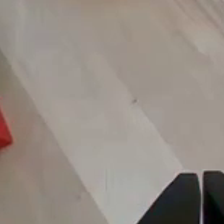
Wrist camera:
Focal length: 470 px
* **the point at (187, 162) distance to camera:** 237 millimetres
* **the point at (117, 132) distance to camera:** 245 millimetres
* **d(the point at (149, 168), the point at (187, 68)):** 62 millimetres
* **the point at (211, 139) range from camera:** 241 millimetres
* **the point at (197, 54) z distance from camera:** 263 millimetres
* **camera range to the point at (187, 68):** 259 millimetres
* **distance from camera to the point at (149, 168):** 236 millimetres
